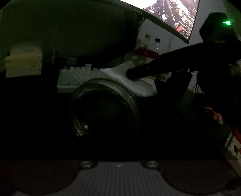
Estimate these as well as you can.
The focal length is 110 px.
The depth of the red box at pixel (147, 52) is 55 cm.
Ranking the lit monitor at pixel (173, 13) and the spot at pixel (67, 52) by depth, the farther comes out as the spot at pixel (67, 52).
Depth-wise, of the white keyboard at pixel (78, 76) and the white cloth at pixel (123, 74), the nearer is the white cloth.
